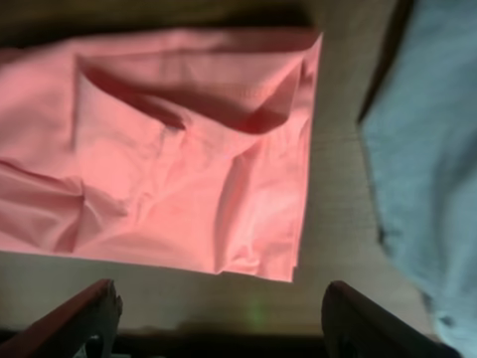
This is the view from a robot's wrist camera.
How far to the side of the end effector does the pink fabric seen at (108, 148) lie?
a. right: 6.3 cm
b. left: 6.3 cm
b
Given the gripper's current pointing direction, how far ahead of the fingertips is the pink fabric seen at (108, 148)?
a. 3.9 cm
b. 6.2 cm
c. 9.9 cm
c
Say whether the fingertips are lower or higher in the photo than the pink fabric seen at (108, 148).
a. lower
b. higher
a
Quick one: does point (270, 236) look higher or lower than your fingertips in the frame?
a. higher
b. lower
a
